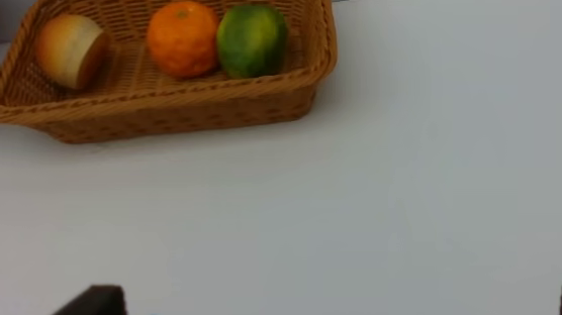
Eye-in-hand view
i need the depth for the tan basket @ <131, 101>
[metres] 0.50
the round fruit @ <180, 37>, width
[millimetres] 64
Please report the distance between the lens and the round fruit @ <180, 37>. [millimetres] 566
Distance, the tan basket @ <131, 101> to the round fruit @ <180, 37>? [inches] 4
